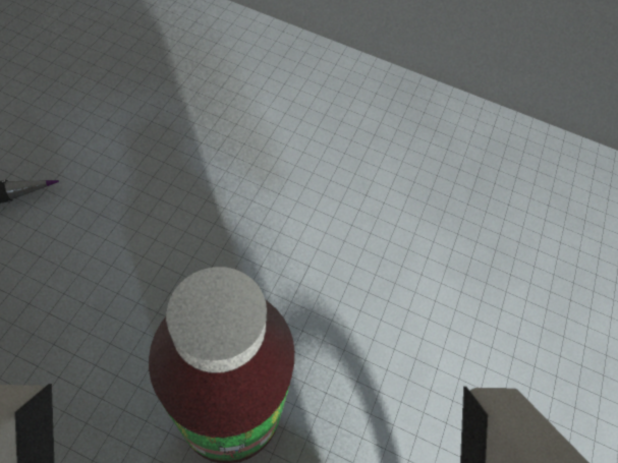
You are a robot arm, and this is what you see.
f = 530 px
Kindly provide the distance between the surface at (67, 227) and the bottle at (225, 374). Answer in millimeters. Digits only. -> 209
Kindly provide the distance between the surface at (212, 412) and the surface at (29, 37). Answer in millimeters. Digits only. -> 361
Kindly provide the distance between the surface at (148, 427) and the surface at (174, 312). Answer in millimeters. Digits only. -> 150
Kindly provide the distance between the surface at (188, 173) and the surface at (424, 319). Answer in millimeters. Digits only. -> 183
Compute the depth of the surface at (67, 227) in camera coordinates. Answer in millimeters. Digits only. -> 332
